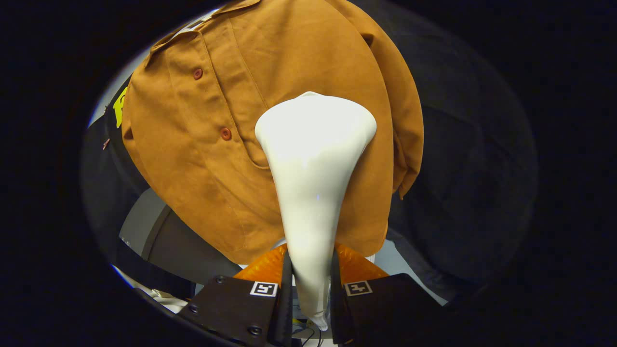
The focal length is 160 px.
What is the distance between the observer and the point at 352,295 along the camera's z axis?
5.6 centimetres

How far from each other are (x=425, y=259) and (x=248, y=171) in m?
0.915

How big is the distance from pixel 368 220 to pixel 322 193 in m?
0.127

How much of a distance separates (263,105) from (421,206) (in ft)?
2.380

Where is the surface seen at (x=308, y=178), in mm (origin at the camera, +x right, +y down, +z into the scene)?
(-3, -1, 110)

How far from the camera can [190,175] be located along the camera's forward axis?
0.573 ft

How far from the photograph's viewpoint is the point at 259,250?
252 millimetres

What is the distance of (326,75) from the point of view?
0.114 m

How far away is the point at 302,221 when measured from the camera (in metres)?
0.109

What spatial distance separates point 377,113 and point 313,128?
76 mm

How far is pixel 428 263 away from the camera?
21.07 inches

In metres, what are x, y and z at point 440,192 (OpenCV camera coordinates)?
(0.497, 0.056, 0.458)

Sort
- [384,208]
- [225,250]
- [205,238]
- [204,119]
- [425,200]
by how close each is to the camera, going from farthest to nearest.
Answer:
1. [425,200]
2. [225,250]
3. [205,238]
4. [384,208]
5. [204,119]

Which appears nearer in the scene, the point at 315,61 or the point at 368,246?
the point at 315,61

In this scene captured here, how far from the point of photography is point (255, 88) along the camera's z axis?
12.1 cm

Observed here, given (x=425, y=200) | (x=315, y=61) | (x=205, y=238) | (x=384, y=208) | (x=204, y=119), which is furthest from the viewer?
(x=425, y=200)

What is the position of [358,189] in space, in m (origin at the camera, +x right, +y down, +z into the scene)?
(0.055, 0.013, 0.178)

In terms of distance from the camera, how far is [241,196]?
18.8 centimetres

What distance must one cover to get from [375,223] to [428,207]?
527 mm

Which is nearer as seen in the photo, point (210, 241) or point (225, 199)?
point (225, 199)

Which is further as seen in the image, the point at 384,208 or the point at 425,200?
the point at 425,200

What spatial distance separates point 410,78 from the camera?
0.118m

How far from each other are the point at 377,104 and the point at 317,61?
0.075 metres
